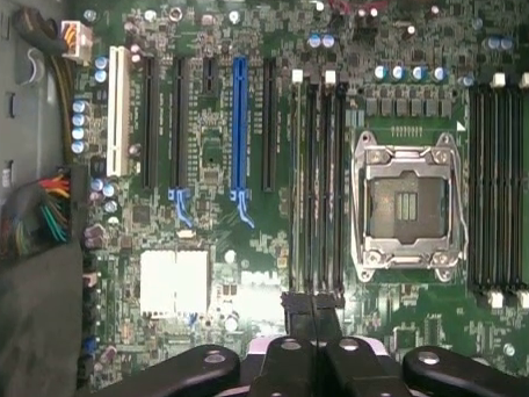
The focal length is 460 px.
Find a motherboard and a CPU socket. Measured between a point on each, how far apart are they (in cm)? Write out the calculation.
Motherboard: pixel (274, 148), depth ~ 32.2 cm
CPU socket: pixel (408, 225), depth ~ 32.1 cm
Offset in the image plane ~ 10.9 cm
Depth offset = 32.2 - 32.1 = 0.1 cm
Distance = sqrt(offset in the image plane**2 + depth offset**2) = sqrt(10.9**2 + 0.1**2) = 10.9 cm
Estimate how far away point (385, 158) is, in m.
0.322
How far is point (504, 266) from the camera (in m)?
0.322
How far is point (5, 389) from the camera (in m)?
0.215
